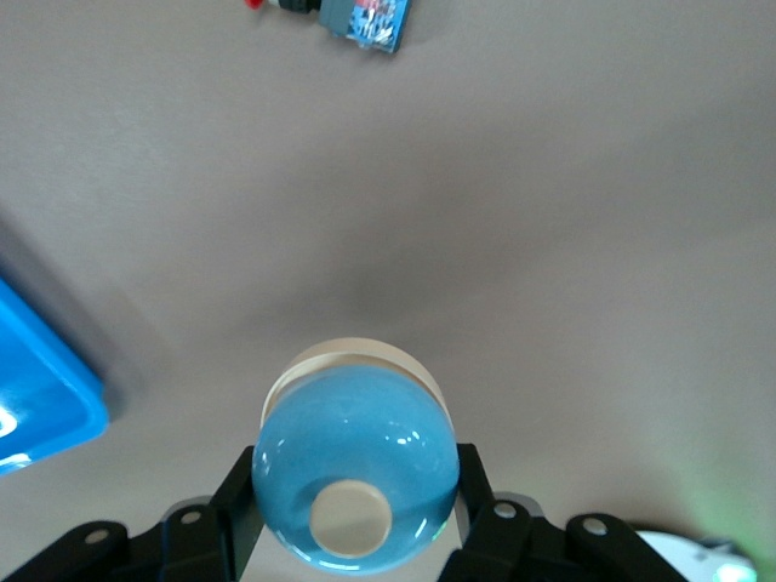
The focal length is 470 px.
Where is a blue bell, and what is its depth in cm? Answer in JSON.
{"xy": [357, 483], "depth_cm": 10.9}
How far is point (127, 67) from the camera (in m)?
0.264
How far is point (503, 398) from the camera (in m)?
0.347
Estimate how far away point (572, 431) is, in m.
0.355
